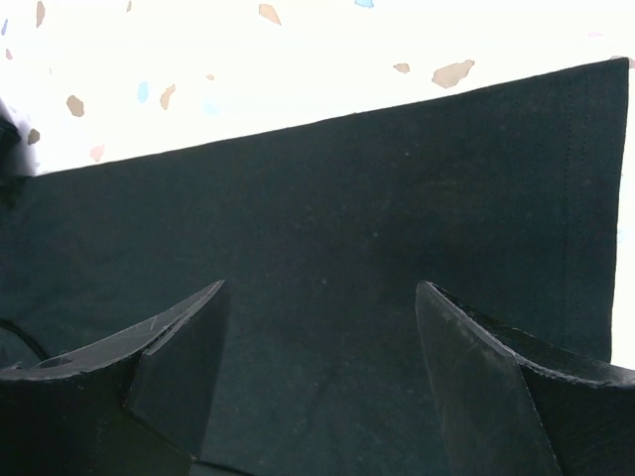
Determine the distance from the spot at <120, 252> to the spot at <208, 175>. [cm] Measured in 3D, the distance from the spot at <120, 252> to the spot at <208, 175> is 10.9 cm.
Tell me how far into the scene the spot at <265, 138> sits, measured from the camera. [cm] The spot at <265, 138> has a depth from the camera of 22.5 cm.
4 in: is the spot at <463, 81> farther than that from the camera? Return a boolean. true
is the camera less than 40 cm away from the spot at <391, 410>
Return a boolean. true
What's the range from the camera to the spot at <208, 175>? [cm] The range from the camera to the spot at <208, 175> is 24.8 cm.
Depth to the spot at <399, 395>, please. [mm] From the lens, the spot at <399, 395> is about 223 mm away.
